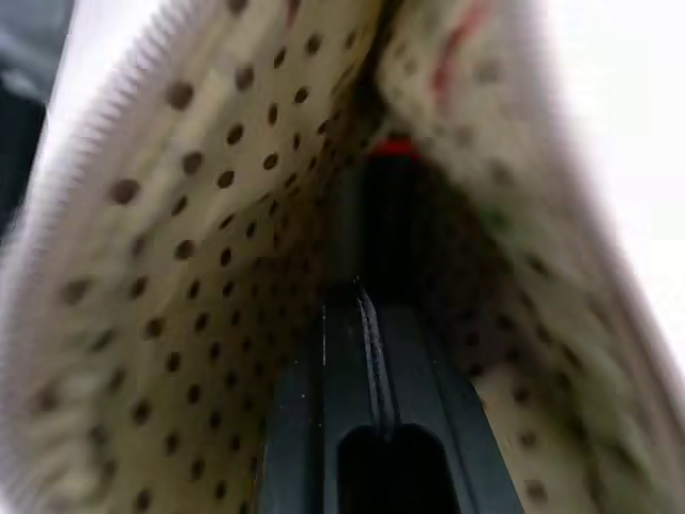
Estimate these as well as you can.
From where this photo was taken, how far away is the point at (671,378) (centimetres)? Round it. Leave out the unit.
7
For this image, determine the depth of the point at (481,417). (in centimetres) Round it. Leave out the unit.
6
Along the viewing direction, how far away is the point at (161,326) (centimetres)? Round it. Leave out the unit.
6
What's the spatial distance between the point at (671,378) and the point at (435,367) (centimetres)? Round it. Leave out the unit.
4
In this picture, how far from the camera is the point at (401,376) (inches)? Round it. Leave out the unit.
2
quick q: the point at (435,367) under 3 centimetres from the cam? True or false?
False
